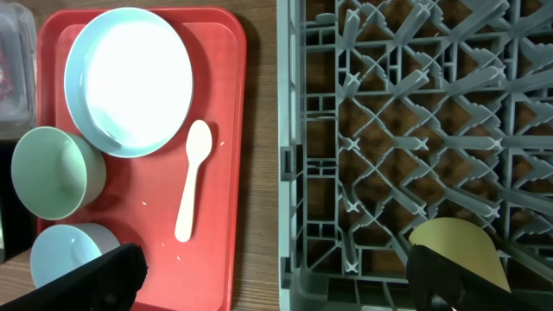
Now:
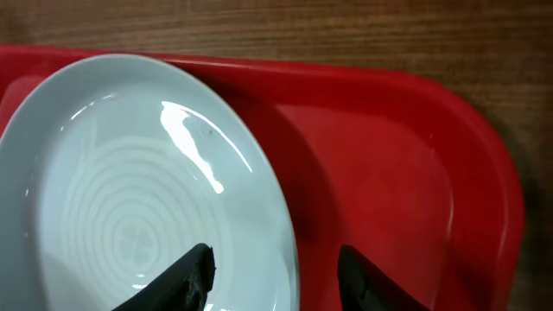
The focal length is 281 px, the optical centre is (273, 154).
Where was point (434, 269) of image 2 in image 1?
[236, 69]
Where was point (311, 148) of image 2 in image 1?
[197, 37]
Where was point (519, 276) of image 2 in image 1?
[257, 66]
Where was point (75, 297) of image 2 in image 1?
[107, 118]
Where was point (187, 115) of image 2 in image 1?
[151, 29]
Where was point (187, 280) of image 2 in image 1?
on the gripper
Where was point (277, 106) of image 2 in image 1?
[184, 24]
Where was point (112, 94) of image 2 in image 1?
[119, 25]
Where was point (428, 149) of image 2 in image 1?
[231, 31]
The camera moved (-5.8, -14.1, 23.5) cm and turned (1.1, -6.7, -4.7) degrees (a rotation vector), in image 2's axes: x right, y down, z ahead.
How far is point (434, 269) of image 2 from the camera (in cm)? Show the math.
Same point in image 1: (236, 69)
Lens distortion: small
Without the rotation = (236, 69) rotated by (-1.1, 6.7, 4.7) degrees = (276, 74)
Disparity in y = 74 - 269 = -195 px
Pixels from centre = 74 - 154 = -80 px
Depth = (focal length × move down - pixels from centre × move ahead) / disparity = (281 × (-14.1) - (-80) × 23.5) / (-195) = (-3962.1 - (-1880)) / (-195) = -2082.1 / (-195) = 10.7 cm
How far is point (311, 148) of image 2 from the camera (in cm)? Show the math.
Same point in image 1: (197, 37)
Lens distortion: small
Without the rotation = (197, 37) rotated by (-1.1, 6.7, 4.7) degrees = (241, 41)
Disparity in y = 41 - 148 = -107 px
Pixels from centre = 41 - 154 = -113 px
Depth = (focal length × move down - pixels from centre × move ahead) / disparity = (281 × (-14.1) - (-113) × 23.5) / (-107) = (-3962.1 - (-2655.5)) / (-107) = -1306.6 / (-107) = 12.2 cm
